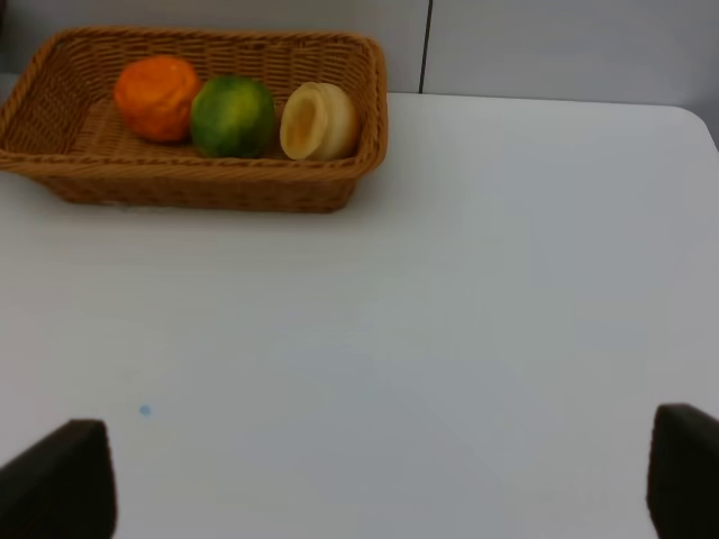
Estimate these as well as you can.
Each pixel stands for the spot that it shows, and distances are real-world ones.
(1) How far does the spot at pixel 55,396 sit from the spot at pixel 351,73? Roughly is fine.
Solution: 14 inches
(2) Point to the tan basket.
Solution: 202,185
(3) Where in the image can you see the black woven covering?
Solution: I can't find the black woven covering in this picture.
